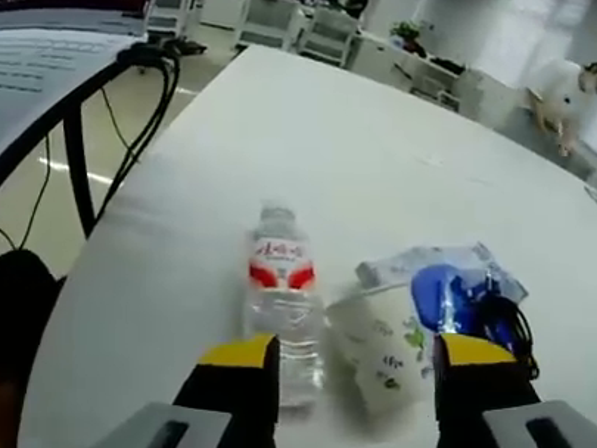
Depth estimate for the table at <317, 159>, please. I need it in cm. ~46.1 centimeters
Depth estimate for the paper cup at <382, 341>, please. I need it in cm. ~18.0 centimeters
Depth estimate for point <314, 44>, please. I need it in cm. ~276.9 centimeters
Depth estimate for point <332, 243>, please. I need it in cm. ~33.2 centimeters
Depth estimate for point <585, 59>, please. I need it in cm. ~180.0 centimeters
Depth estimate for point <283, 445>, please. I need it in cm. ~17.0 centimeters
